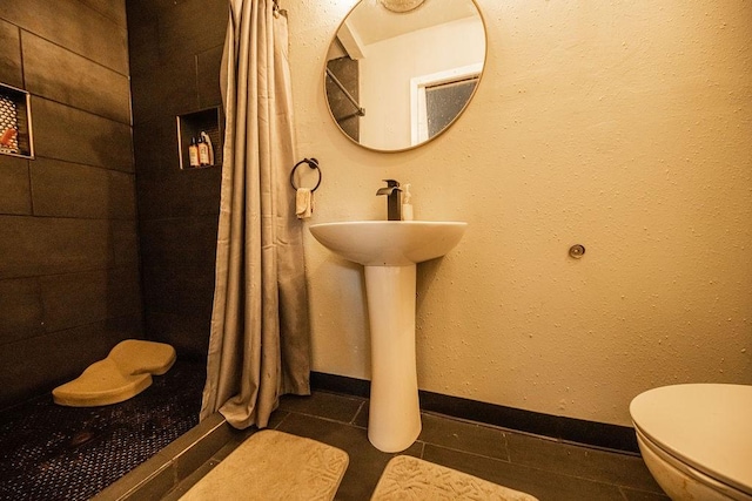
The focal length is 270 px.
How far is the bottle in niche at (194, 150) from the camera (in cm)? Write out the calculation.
Edges: (192, 137), (195, 167)
Actual size ≈ 16.1 cm
Size in the image = √((195 − 192)² + (167 − 137)²) = 30 px
Depth = focal length × actual size / size in the image = 270 × 16.1 / 30 = 144.9 cm
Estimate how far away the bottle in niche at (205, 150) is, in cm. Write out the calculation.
Edges: (201, 131), (206, 165)
Actual size ≈ 18.4 cm
Size in the image = √((206 − 201)² + (165 − 131)²) = 34 px
Depth = focal length × actual size / size in the image = 270 × 18.4 / 34 = 146.1 cm
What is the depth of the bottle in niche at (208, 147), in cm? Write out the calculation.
Edges: (204, 131), (213, 165)
Actual size ≈ 19.1 cm
Size in the image = √((213 − 204)² + (165 − 131)²) = 35 px
Depth = focal length × actual size / size in the image = 270 × 19.1 / 35 = 147.3 cm
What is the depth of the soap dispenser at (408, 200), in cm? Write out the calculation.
Edges: (406, 183), (408, 221)
Actual size ≈ 14.5 cm
Size in the image = √((408 − 406)² + (221 − 183)²) = 38 px
Depth = focal length × actual size / size in the image = 270 × 14.5 / 38 = 103.0 cm
